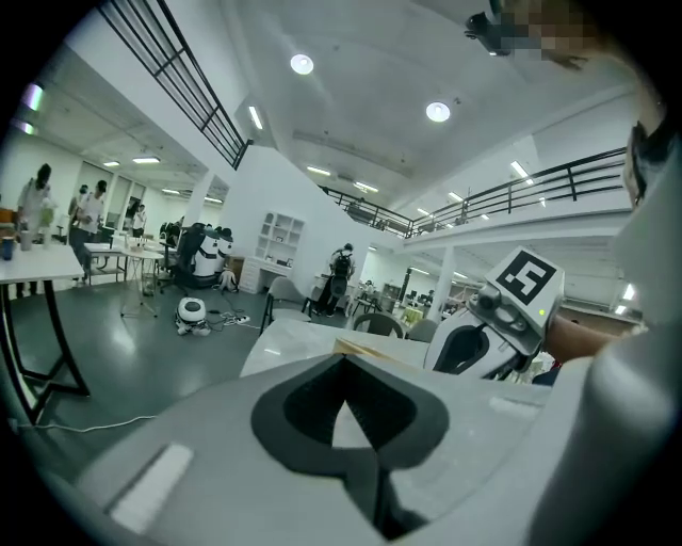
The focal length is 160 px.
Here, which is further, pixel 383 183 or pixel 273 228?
pixel 383 183

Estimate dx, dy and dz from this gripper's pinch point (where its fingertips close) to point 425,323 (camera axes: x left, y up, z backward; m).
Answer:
(-0.932, -0.488, -1.562)

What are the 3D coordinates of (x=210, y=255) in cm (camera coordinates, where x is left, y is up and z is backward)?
(235.0, 36.5, -239.1)

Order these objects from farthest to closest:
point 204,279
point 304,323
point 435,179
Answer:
point 435,179 > point 204,279 > point 304,323

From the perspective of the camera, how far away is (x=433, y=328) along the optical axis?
5.325ft

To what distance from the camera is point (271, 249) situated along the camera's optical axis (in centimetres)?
346.5

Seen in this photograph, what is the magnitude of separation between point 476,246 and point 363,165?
5.582 meters

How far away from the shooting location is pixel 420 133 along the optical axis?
366.3 centimetres

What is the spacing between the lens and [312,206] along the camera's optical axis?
140.98 inches

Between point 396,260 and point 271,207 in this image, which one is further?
point 396,260

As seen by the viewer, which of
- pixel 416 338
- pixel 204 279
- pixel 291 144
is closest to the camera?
pixel 416 338

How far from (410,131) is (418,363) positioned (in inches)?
235.93

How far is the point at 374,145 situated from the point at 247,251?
18.258ft

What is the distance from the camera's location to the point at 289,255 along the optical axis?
3.564m

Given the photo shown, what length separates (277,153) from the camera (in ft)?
10.891

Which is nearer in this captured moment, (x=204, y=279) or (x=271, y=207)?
(x=204, y=279)

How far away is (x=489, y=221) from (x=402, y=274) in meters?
4.073

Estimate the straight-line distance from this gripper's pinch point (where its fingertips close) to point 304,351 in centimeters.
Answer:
51.9

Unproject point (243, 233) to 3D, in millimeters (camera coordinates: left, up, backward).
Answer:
(2266, 983, -3290)

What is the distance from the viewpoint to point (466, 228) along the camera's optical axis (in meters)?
2.841

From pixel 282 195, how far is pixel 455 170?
4767 mm

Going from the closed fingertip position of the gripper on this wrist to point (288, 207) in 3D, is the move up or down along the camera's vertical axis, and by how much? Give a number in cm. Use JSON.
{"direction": "up", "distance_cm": 163.8}

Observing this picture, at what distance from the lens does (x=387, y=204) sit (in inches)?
318.36

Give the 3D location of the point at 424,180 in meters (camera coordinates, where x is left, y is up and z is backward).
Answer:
(-2.989, 3.477, -5.018)

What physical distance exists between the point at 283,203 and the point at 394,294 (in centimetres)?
500.4

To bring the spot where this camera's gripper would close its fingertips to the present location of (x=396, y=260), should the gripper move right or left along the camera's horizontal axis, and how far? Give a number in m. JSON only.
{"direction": "right", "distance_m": 2.125}

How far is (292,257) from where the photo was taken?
11.717 feet
